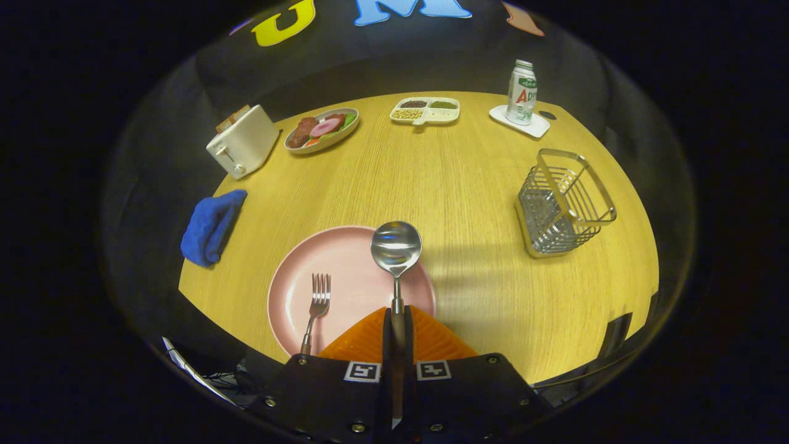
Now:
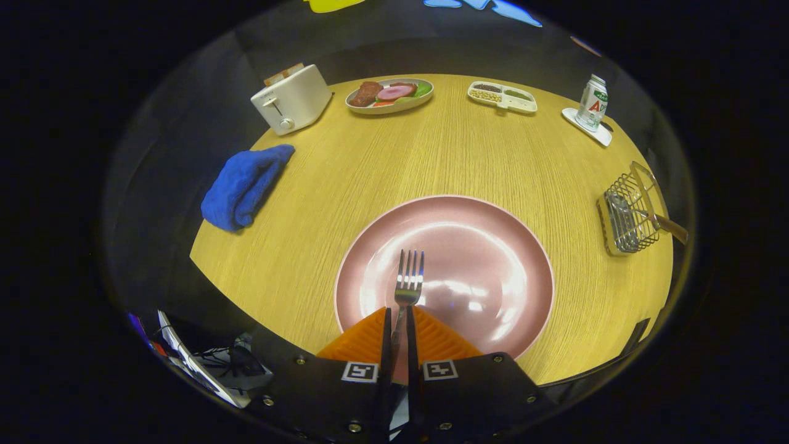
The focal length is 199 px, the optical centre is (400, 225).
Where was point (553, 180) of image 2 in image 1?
[461, 191]
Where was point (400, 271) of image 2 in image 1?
[314, 291]
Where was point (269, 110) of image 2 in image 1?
[223, 157]
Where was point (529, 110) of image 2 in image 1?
[448, 120]
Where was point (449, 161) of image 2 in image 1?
[357, 191]
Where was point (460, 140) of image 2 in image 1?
[371, 169]
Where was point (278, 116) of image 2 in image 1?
[231, 162]
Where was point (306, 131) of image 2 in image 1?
[256, 173]
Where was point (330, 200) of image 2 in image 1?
[270, 236]
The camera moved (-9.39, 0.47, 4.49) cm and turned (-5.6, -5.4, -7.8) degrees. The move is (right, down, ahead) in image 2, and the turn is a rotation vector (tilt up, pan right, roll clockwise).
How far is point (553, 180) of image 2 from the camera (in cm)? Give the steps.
Match in image 1: (461, 191)
Lens distortion: too large to triangulate
Estimated depth ~ 21.0 cm
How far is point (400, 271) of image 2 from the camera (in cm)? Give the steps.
Match in image 1: (314, 291)
Lens distortion: too large to triangulate
Estimated depth ~ 18.7 cm
